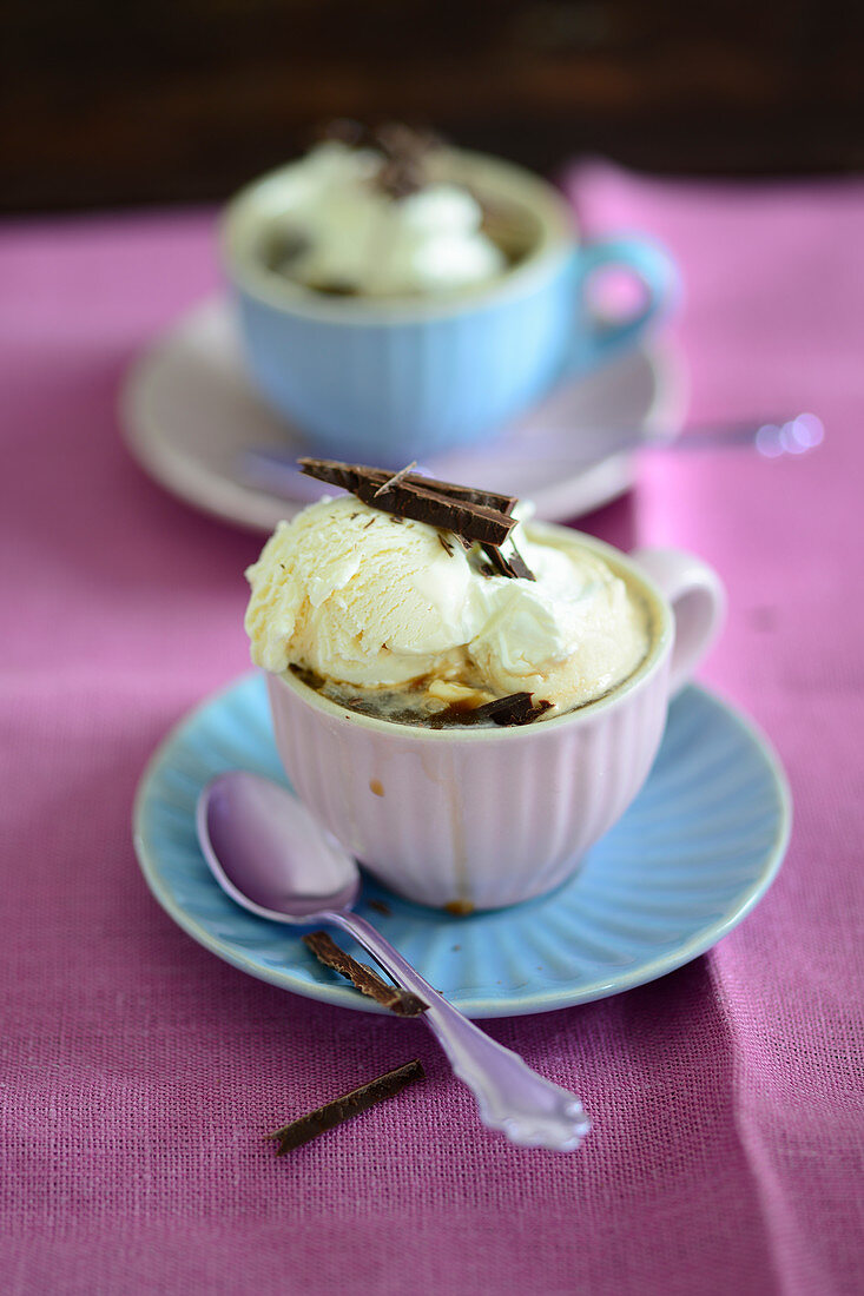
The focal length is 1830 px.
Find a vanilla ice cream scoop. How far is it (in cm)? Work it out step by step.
Position in the image: (440, 609)
Endpoints: (249, 582), (646, 640)
Size in the image = √((646 − 249)² + (640 − 582)²) = 401 px
Real size ≈ 8.0 cm
Depth = focal length × real size ÷ size in the image = 1830 × 8.0 ÷ 401 = 36.5 cm
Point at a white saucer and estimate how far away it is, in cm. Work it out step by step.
Position in the image: (230, 423)
Endpoints: (120, 418), (673, 430)
Size in the image = √((673 − 120)² + (430 − 418)²) = 553 px
Real size ≈ 17.2 cm
Depth = focal length × real size ÷ size in the image = 1830 × 17.2 ÷ 553 = 56.9 cm
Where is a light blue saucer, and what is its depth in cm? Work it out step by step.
Position in the image: (518, 945)
Endpoints: (144, 872), (777, 867)
Size in the image = √((777 − 144)² + (872 − 867)²) = 633 px
Real size ≈ 13.3 cm
Depth = focal length × real size ÷ size in the image = 1830 × 13.3 ÷ 633 = 38.5 cm
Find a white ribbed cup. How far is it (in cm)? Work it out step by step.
Position in the image: (494, 775)
Endpoints: (338, 838), (717, 632)
Size in the image = √((717 − 338)² + (838 − 632)²) = 431 px
Real size ≈ 8.6 cm
Depth = focal length × real size ÷ size in the image = 1830 × 8.6 ÷ 431 = 36.5 cm
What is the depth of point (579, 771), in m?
0.36
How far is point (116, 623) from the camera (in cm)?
49.8
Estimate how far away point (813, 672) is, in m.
0.46
